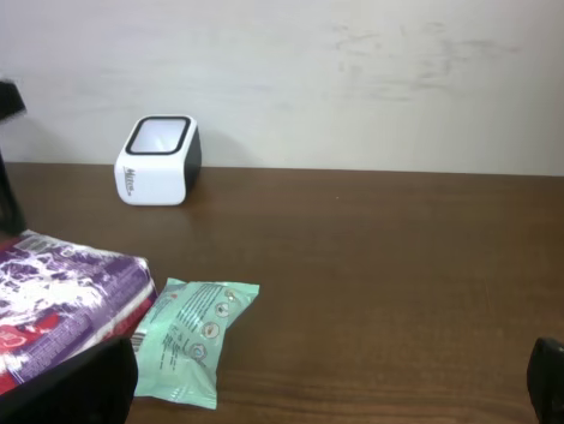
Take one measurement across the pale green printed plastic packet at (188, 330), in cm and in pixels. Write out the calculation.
True size ~ 9.5 cm
Opposite edges: (163, 399), (207, 282)
Apparent size = sqrt((207 - 163)**2 + (399 - 282)**2) = 125 px
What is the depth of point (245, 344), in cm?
31.9
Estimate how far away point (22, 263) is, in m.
0.305
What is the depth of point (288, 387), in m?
0.285
